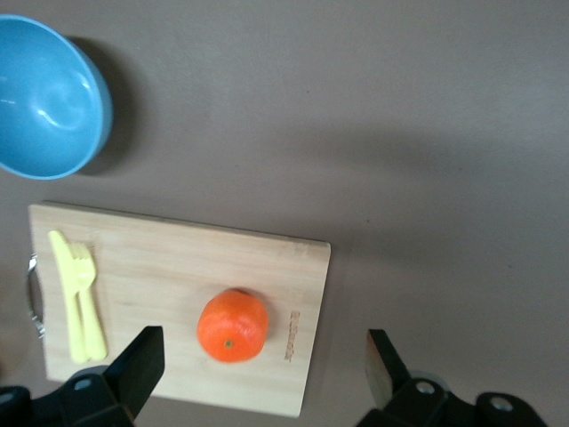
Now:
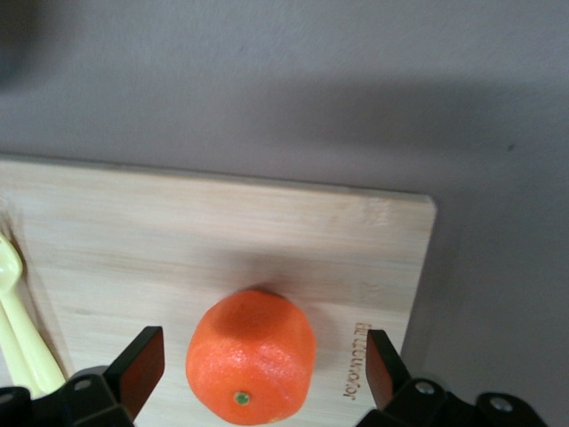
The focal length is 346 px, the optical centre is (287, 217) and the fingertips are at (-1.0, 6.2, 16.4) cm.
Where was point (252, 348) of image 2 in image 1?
[234, 318]
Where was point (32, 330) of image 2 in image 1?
[93, 316]
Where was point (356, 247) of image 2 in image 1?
[291, 268]
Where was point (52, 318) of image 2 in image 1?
[107, 308]
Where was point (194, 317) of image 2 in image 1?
[198, 307]
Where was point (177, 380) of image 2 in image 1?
[182, 349]
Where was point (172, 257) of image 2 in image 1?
[189, 271]
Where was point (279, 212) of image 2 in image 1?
[251, 248]
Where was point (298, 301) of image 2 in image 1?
[259, 297]
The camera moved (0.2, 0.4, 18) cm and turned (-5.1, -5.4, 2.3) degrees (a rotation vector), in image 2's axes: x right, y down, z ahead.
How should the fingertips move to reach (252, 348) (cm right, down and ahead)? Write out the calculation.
Same point in image 1: (234, 318)
Lens distortion: small
Without the rotation = (234, 318) rotated by (5.1, 5.4, -2.3) degrees = (271, 286)
Parallax in y = 286 - 348 = -62 px
Pixels from centre = 286 - 217 = 69 px
Depth = (focal length * move down - pixels from centre * move ahead) / parallax = (346 * 0.4 - 69 * 18) / (-62) = (138.4 - 1242) / (-62) = -1103.6 / (-62) = 17.8 cm
Right of the camera = (x - centre x) * depth / focal length = (252 - 287) * 17.8 / 346 = -1.8 cm
Down from the camera = (y - centre y) * depth / focal length = (348 - 217) * 17.8 / 346 = 6.7 cm
From the fingertips = (right, down, depth) - fingertips = (-1.8, 6.7, 17.8) - (-1.0, 6.2, 16.4) = (-0.8, 0.5, 1.4) cm
Is that point where the fingertips would close? maybe
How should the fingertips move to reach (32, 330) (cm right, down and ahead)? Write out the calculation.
Same point in image 1: (93, 316)
Lens distortion: small
Without the rotation = (93, 316) rotated by (5.1, 5.4, -2.3) degrees = (141, 286)
Parallax in x = 141 - 32 = 109 px
Pixels from centre = 141 - 287 = -146 px
Depth = (focal length * move right - pixels from centre * move ahead) / parallax = (346 * 0.2 - (-146) * 18) / 109 = (69.2 - (-2628)) / 109 = 2697.2 / 109 = 24.7 cm
Right of the camera ≈ -18.4 cm
Down from the camera ≈ 8.2 cm
From the fingertips = (right, down, depth) - fingertips = (-18.4, 8.2, 24.7) - (-1.0, 6.2, 16.4) = (-17.4, 2.0, 8.3) cm
Is that point where the fingertips would close? no
